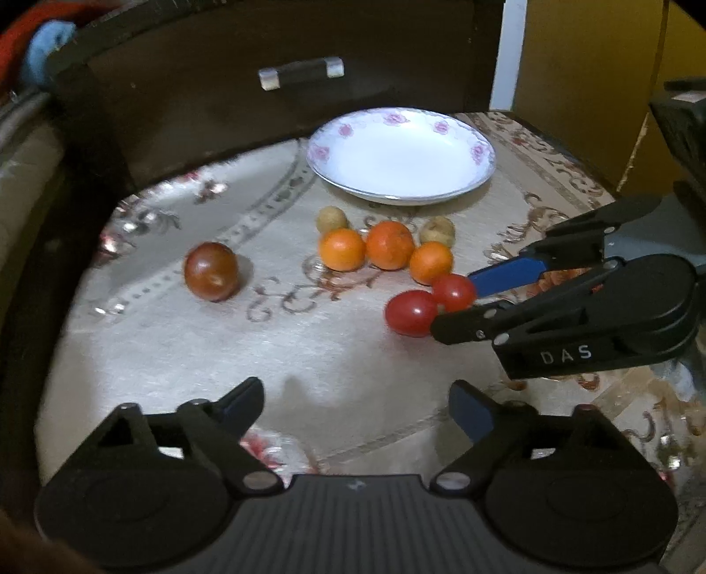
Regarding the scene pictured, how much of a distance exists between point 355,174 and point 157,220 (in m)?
0.210

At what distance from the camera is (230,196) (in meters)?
0.304

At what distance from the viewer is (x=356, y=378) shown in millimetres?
194

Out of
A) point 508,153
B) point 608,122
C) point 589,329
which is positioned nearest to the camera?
point 589,329

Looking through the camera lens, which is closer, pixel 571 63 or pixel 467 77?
pixel 467 77

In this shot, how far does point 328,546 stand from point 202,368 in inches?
7.22

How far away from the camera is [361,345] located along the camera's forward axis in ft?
0.680

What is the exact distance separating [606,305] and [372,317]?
149 mm

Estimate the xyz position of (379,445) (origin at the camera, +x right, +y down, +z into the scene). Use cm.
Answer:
(1.3, 7.6, 17.0)

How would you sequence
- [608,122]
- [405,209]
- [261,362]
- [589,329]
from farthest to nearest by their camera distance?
1. [608,122]
2. [405,209]
3. [261,362]
4. [589,329]

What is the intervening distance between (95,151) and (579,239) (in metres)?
0.460

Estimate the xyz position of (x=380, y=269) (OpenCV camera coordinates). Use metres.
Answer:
(0.018, -0.028, 0.243)

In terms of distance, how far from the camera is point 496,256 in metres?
0.245

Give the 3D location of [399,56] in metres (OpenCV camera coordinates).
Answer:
(0.052, -0.296, 0.305)

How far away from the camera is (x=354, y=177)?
29.6 centimetres

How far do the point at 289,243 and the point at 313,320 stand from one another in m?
0.080

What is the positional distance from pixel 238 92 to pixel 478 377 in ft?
1.165

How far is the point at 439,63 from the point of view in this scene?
32.3cm

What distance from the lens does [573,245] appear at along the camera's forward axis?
15.3 cm

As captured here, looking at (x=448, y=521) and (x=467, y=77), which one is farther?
(x=467, y=77)

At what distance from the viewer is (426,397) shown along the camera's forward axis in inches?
7.30

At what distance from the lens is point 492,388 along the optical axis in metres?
0.185

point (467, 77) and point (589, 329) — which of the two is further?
point (467, 77)
